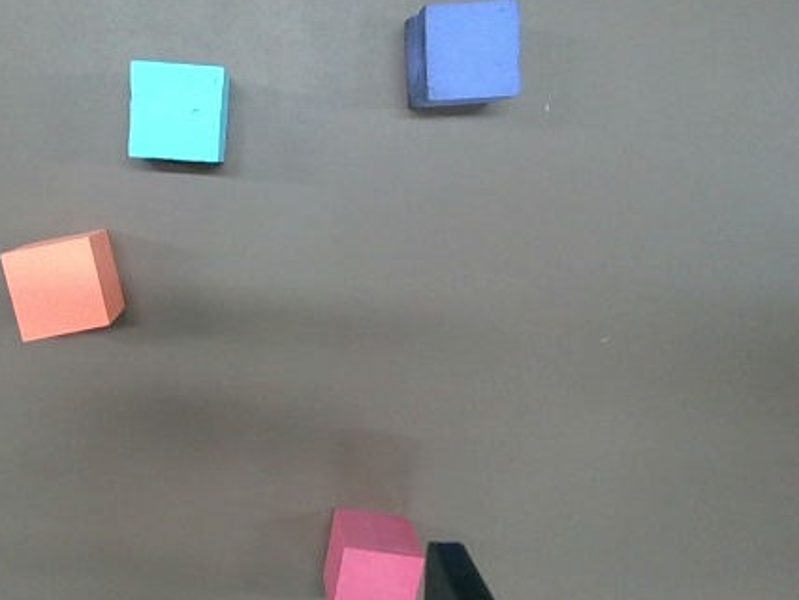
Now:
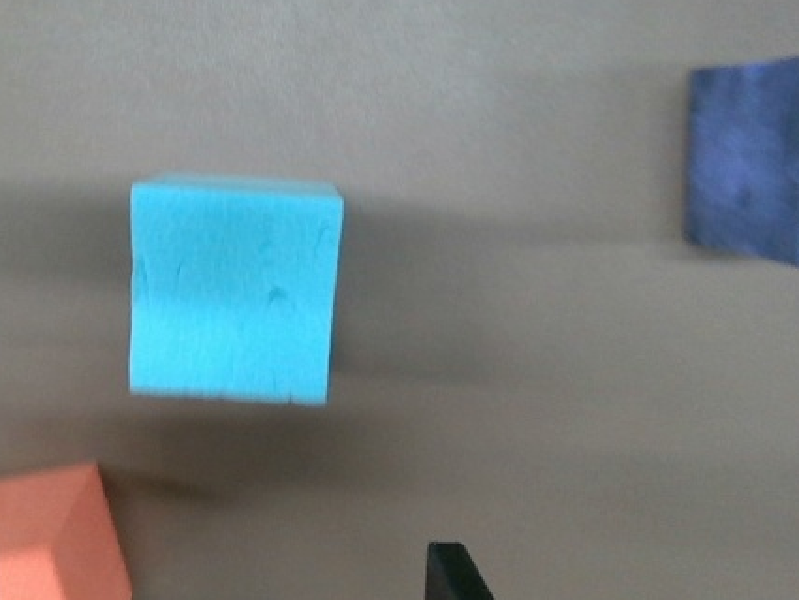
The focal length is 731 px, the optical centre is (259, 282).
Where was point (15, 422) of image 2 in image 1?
[64, 205]
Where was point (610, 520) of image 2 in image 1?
[381, 261]
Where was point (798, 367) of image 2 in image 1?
[472, 176]
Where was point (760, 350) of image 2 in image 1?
[452, 167]
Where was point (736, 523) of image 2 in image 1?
[448, 264]
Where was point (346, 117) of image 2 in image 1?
[236, 43]
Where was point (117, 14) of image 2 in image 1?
out of view
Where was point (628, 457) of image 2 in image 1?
[388, 226]
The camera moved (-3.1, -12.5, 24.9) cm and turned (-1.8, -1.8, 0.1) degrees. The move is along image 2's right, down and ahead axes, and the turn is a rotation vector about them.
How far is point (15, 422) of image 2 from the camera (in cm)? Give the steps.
Match in image 1: (64, 205)
Lens distortion: small
Corrected for the turn = (64, 205) rotated by (1.8, 1.8, -0.1) degrees = (88, 183)
Disparity in y = 183 − 422 = -239 px
Pixels from centre = 183 − 282 = -99 px
Depth = (focal length × move down − pixels from centre × move ahead) ÷ disparity = (731 × (-12.5) − (-99) × 24.9) ÷ (-239) = (-9137.5 − (-2465.1)) ÷ (-239) = -6672.4 ÷ (-239) = 27.9 cm
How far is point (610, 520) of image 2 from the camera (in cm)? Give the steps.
Match in image 1: (381, 261)
Lens distortion: small
Corrected for the turn = (381, 261) rotated by (1.8, 1.8, -0.1) degrees = (405, 238)
Disparity in y = 238 − 520 = -282 px
Pixels from centre = 238 − 282 = -44 px
Depth = (focal length × move down − pixels from centre × move ahead) ÷ disparity = (731 × (-12.5) − (-44) × 24.9) ÷ (-282) = (-9137.5 − (-1095.6)) ÷ (-282) = -8041.9 ÷ (-282) = 28.5 cm
